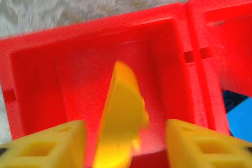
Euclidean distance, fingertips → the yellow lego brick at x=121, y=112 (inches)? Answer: I'd put it at 0.4 inches.
